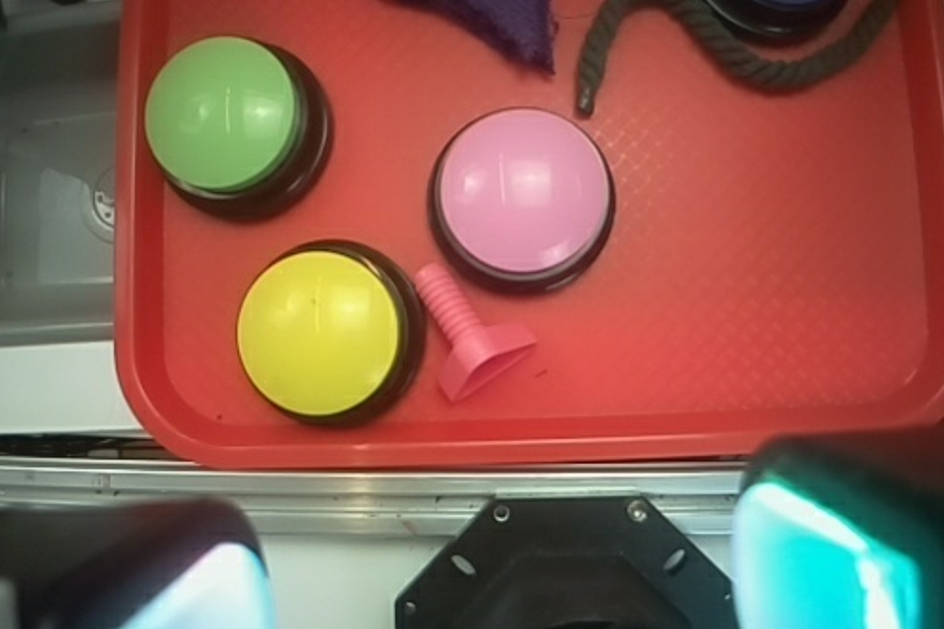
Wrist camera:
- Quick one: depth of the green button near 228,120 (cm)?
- Maybe 27.2 cm.
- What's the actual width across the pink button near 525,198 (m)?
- I'd estimate 0.081 m.
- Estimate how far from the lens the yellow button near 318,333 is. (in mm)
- Maybe 264 mm.
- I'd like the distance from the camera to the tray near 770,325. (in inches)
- The depth is 11.8 in.
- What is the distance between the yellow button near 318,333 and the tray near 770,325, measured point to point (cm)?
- Looks like 21.0 cm.
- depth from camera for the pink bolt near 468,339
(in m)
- Depth: 0.260 m.
